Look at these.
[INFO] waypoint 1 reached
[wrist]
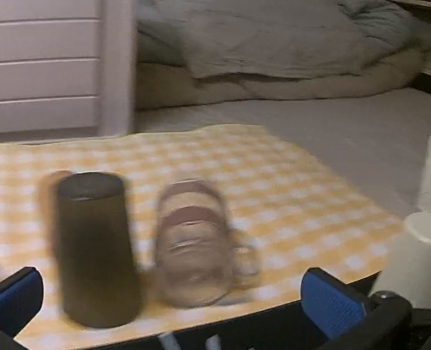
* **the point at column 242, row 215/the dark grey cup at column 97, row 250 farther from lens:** the point at column 242, row 215
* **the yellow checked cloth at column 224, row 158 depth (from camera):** 626mm
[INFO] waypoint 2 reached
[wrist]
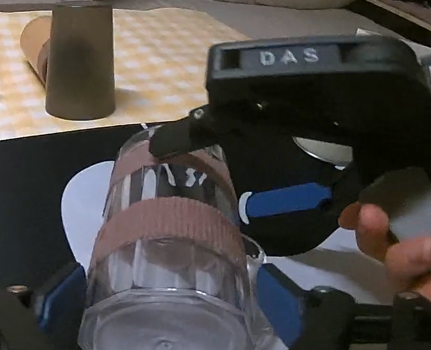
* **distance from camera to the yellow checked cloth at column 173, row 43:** 625mm
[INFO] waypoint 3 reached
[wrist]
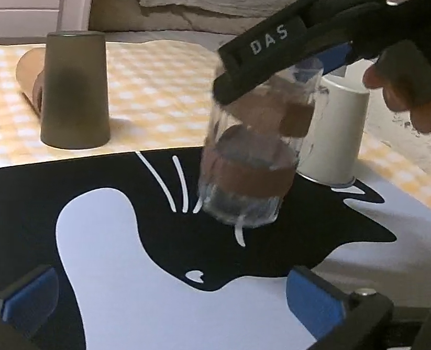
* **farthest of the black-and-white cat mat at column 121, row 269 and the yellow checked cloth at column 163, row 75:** the yellow checked cloth
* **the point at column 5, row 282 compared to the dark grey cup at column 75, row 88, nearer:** the point at column 5, row 282
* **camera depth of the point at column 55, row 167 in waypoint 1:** 546mm
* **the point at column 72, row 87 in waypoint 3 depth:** 354mm
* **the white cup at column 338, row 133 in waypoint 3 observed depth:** 393mm
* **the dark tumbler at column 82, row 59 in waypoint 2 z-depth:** 348mm
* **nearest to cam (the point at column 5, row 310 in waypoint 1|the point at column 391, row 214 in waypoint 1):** the point at column 5, row 310 in waypoint 1
